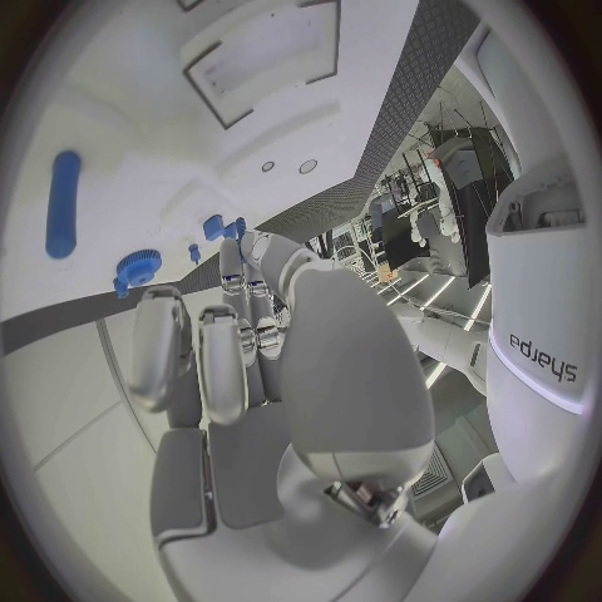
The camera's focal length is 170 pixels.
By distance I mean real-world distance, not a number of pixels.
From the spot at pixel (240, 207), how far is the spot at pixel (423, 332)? roughly 19.5 in
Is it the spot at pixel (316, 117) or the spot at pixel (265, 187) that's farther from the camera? the spot at pixel (265, 187)
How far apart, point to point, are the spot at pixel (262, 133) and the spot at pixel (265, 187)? roughly 2.9 in
